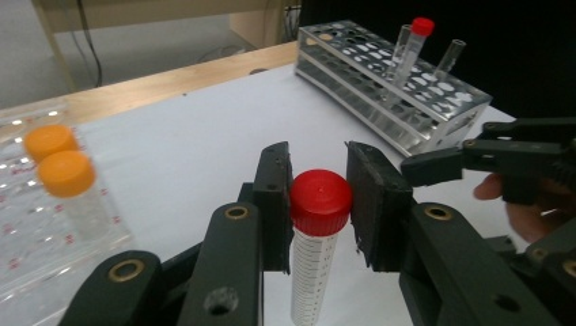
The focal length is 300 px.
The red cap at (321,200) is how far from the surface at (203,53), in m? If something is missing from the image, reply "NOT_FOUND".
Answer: 2.028 metres
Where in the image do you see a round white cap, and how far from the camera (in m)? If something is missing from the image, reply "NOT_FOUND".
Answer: NOT_FOUND
